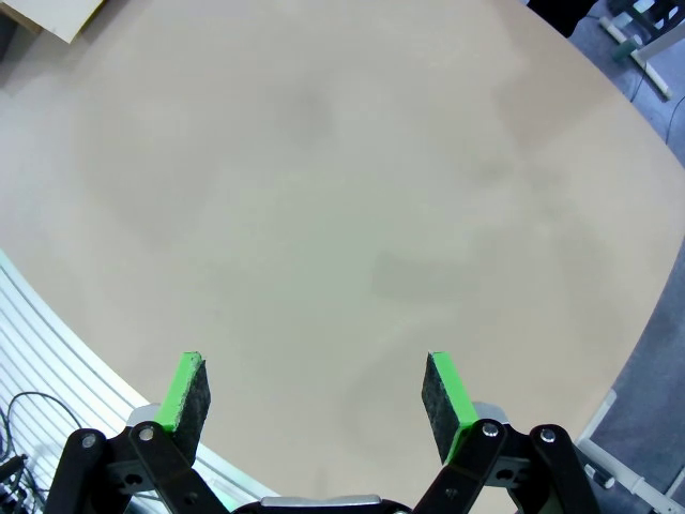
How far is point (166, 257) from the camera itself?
13.41 inches

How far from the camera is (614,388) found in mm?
1259

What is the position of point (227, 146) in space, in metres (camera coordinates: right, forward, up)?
(-0.105, 0.331, 0.108)

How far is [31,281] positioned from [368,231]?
1.239ft

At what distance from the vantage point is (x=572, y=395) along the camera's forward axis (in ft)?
1.18

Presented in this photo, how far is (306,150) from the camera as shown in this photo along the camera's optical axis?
0.34 meters

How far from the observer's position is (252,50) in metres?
0.33

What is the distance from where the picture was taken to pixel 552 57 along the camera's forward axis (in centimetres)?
34.9

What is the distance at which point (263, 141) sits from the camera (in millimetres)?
338

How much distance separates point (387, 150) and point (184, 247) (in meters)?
0.21

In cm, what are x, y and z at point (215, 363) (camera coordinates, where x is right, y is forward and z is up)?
(-12.1, 34.6, -9.4)

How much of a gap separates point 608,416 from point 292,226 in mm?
1617

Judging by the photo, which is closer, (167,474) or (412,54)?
(167,474)

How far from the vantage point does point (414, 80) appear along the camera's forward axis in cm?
34.4

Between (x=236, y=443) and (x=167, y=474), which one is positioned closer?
(x=167, y=474)

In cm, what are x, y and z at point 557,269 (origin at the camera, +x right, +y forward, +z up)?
(21.8, 35.5, -0.5)

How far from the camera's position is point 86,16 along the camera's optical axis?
0.29 meters

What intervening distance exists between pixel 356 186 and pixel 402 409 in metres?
0.21

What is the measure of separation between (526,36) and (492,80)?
8.4cm

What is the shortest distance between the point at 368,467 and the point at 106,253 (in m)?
0.34
